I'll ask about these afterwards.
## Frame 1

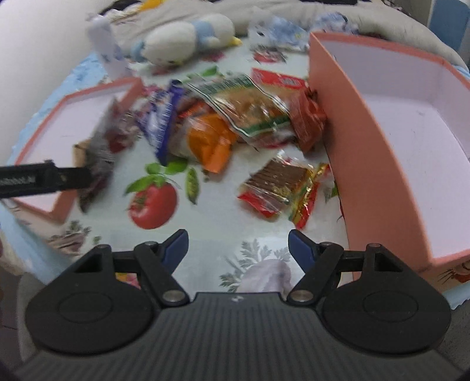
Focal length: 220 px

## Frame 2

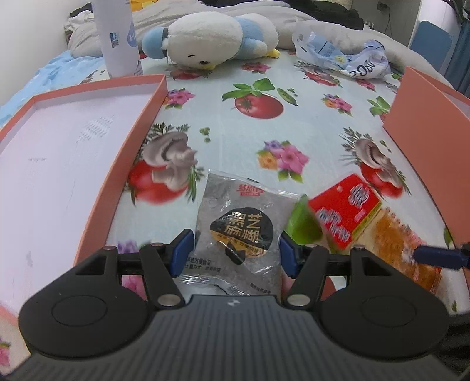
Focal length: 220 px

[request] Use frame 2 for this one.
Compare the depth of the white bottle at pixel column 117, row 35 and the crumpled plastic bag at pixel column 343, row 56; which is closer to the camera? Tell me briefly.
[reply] the white bottle
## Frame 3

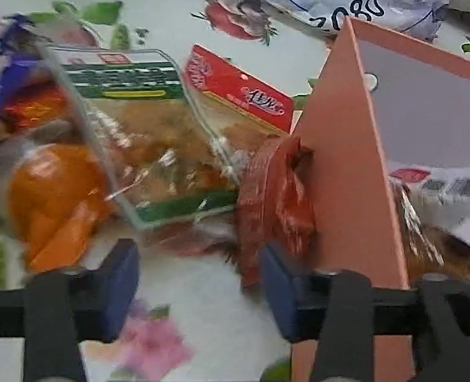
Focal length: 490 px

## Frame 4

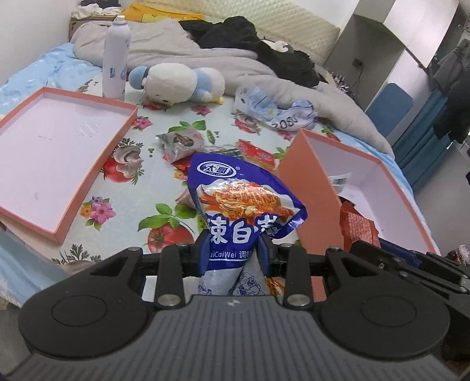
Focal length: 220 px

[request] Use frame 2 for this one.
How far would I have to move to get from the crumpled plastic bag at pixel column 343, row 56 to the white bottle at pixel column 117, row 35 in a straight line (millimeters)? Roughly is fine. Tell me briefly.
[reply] Roughly 491 millimetres in a straight line.
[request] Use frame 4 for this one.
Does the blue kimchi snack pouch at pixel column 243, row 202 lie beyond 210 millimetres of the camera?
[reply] No.
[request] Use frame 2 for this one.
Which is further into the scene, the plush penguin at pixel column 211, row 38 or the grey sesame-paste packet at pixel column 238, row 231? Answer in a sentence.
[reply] The plush penguin is farther.
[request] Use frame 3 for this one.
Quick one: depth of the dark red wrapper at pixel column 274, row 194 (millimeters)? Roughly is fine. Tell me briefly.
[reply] 295 millimetres or so.
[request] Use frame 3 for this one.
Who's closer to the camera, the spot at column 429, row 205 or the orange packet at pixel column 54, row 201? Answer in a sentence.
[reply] It looks like the orange packet at pixel column 54, row 201 is nearer.
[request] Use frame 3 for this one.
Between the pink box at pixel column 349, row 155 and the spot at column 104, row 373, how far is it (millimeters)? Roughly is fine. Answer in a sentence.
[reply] My estimate is 179 millimetres.
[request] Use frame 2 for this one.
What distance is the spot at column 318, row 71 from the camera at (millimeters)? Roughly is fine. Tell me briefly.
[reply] Depth: 404 millimetres.
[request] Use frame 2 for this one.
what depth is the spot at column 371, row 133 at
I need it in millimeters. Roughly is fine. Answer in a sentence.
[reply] I'd say 283 millimetres.
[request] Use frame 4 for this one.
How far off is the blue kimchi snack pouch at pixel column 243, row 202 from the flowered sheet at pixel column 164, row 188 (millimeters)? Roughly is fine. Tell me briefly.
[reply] approx 244 millimetres
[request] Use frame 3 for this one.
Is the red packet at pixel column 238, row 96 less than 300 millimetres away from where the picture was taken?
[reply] No.
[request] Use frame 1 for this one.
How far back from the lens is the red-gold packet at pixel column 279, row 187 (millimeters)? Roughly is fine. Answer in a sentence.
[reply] The depth is 238 millimetres.
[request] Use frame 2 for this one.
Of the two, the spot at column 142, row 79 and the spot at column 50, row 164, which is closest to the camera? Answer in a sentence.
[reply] The spot at column 50, row 164 is closest.
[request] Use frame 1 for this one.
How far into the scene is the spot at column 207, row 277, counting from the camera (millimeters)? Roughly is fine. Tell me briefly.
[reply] About 204 millimetres.
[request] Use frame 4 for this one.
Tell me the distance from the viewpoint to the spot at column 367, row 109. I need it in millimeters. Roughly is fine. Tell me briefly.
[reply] Estimated at 1735 millimetres.
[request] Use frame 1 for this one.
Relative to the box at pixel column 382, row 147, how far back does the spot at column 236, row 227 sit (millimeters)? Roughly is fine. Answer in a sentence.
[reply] It's 106 millimetres deeper.
